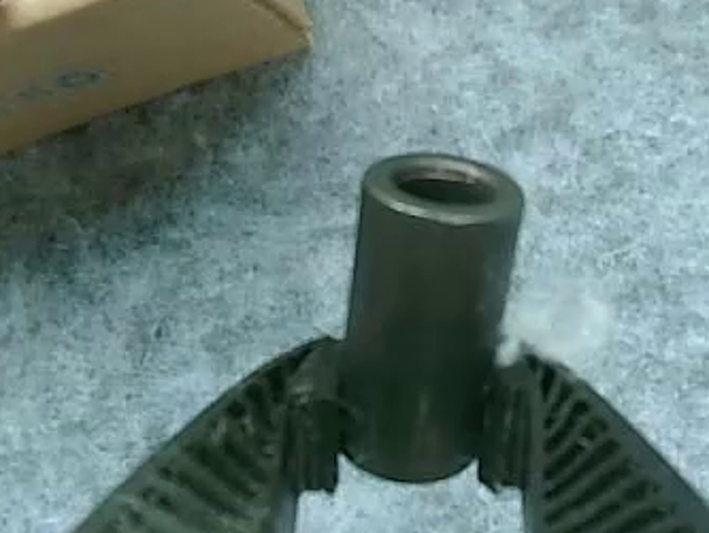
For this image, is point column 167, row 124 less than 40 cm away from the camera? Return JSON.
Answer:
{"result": true}
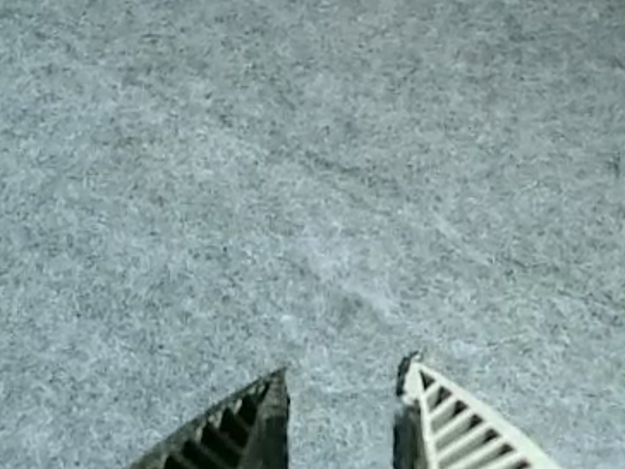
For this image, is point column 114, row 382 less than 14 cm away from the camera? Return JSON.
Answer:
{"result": false}
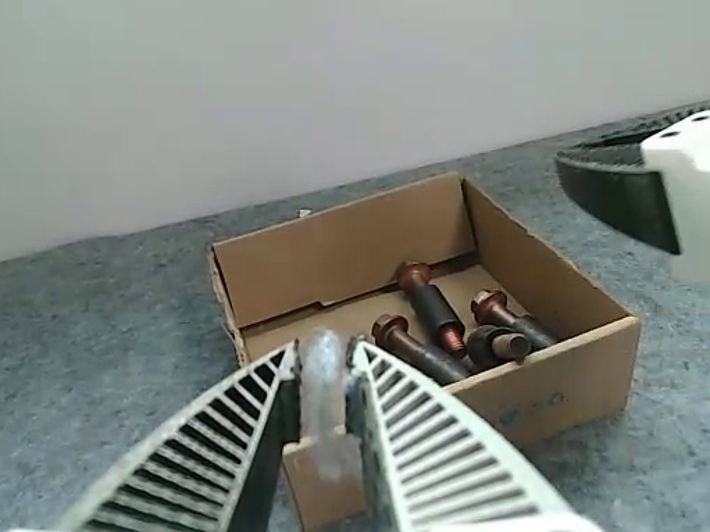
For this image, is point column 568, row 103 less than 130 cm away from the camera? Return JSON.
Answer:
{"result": true}
